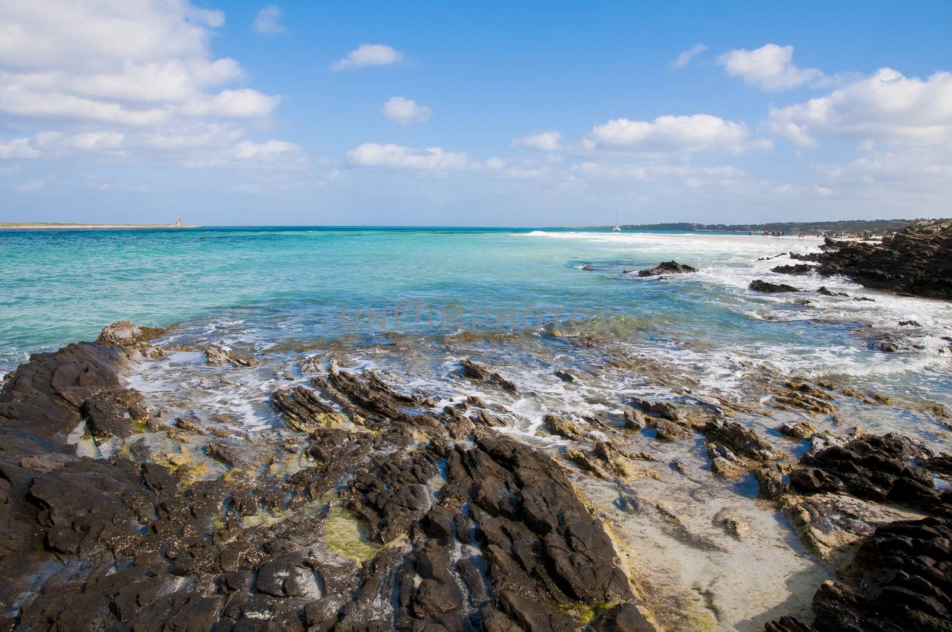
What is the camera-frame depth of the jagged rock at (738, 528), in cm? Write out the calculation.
Edge pixels: (723, 527), (750, 527)
Physical size across the view ≈ 33.3 cm
Size in pixels = 750 - 723 = 27 px
Focal length ≈ 460 px
Depth = focal length * physical size / size in pixels = 460 * 33.3 / 27 = 567.3 cm
